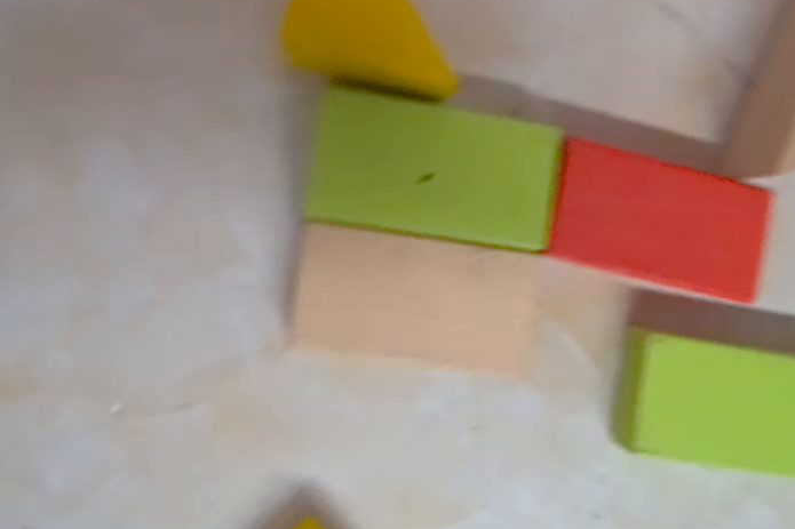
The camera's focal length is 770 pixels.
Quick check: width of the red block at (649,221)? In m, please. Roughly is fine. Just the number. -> 0.03
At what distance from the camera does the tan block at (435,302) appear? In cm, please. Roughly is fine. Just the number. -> 19
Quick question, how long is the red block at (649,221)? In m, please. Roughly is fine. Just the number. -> 0.06
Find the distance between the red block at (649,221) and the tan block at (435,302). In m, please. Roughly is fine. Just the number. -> 0.06
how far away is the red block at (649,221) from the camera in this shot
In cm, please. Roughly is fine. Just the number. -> 20
